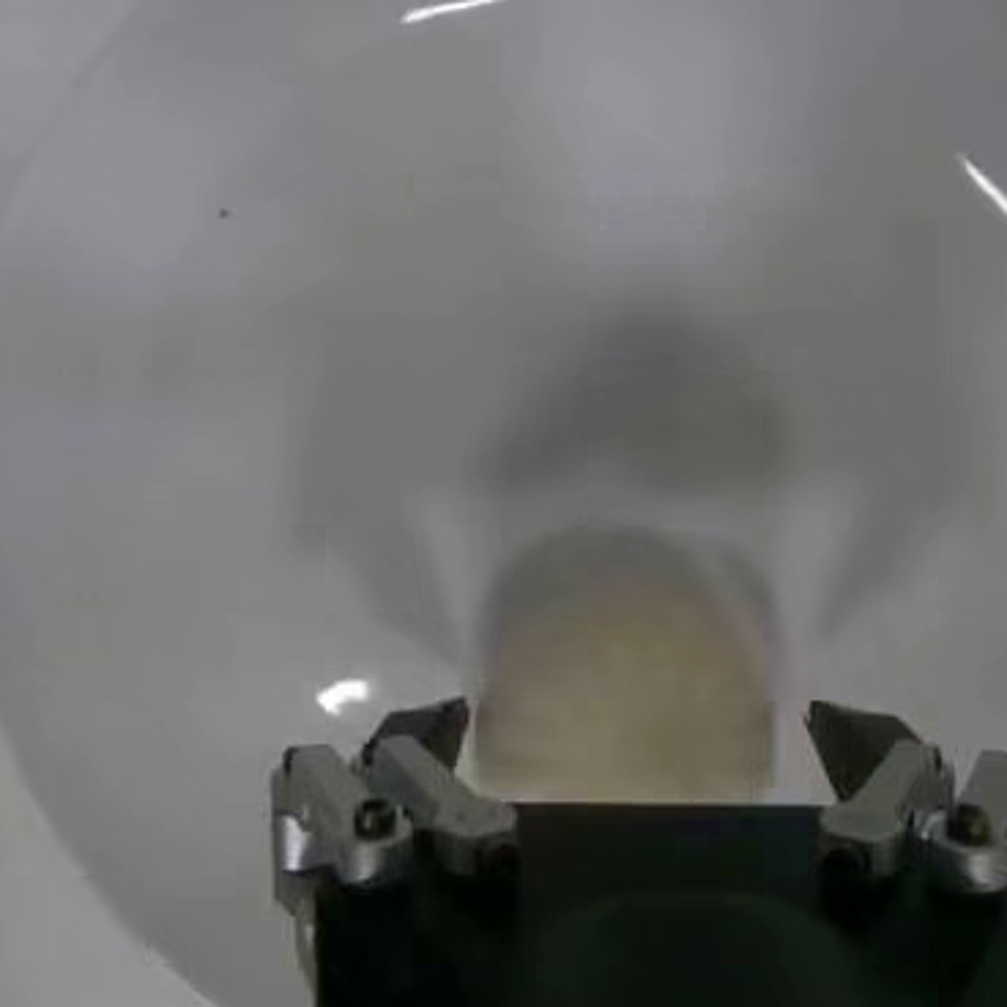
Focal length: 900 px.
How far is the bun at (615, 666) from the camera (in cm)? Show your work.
Physical size ≈ 7.7 cm
Opposite edges: (485, 666), (767, 666)
Size in pixels = 767 − 485 = 282 px
Distance from the camera = focal length × physical size / size in pixels = 900 × 7.7 / 282 = 24.6 cm
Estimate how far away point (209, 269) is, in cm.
23.1
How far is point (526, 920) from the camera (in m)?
0.14
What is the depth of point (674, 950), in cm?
12.8
